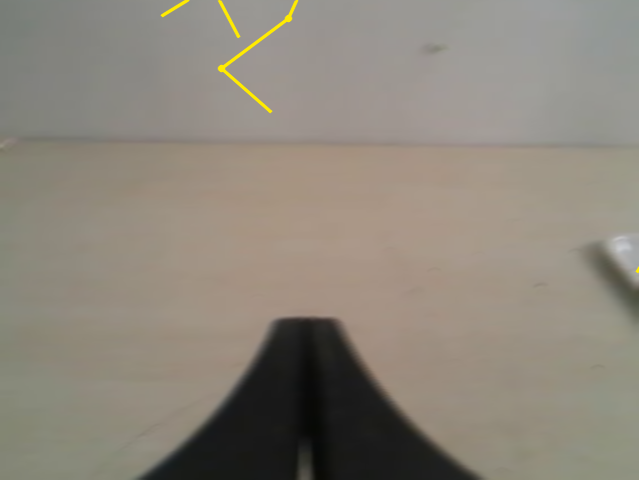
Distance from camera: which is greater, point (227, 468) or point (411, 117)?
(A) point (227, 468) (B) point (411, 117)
(B) point (411, 117)
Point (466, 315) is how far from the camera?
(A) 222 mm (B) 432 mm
(B) 432 mm
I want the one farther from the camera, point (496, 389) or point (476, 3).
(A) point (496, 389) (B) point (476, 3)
(B) point (476, 3)
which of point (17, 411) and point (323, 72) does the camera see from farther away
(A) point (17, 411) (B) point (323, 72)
(B) point (323, 72)
